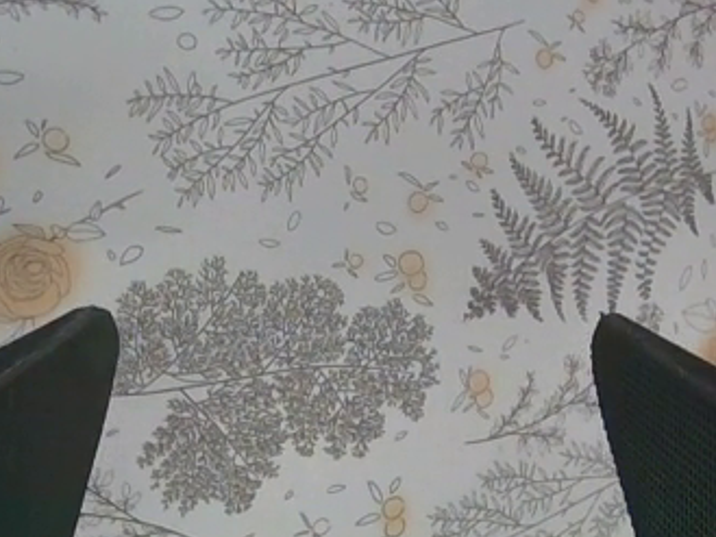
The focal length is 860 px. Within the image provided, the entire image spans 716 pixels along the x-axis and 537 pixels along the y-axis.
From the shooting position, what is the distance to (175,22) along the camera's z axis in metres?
0.282

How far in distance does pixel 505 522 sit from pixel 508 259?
0.365ft

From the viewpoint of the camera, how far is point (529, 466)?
369 mm

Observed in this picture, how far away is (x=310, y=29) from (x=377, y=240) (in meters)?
0.082

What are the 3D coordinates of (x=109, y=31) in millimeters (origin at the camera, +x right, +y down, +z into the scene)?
(-80, -77, 272)

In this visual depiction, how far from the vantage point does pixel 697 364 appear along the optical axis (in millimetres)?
115

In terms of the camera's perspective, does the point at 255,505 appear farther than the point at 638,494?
Yes

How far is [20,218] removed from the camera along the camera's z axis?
0.263 metres

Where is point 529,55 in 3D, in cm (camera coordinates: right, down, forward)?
(7.2, -9.0, 35.5)

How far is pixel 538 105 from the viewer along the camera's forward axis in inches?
14.15

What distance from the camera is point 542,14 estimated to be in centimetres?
35.7

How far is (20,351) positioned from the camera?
120 mm

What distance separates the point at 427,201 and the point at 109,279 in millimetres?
126

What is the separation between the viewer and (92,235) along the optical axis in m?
0.275

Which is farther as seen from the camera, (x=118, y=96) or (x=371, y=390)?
(x=371, y=390)

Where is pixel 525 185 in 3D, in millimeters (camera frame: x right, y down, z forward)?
(70, -35, 358)

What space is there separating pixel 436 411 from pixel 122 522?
0.127 m

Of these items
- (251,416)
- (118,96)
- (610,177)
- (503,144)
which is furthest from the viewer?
(610,177)

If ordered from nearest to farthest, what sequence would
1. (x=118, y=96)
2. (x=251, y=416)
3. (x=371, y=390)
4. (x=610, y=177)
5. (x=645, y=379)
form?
(x=645, y=379) < (x=118, y=96) < (x=251, y=416) < (x=371, y=390) < (x=610, y=177)

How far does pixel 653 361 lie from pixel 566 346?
263 millimetres

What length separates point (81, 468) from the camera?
0.136 meters

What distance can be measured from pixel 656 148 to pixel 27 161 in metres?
0.275
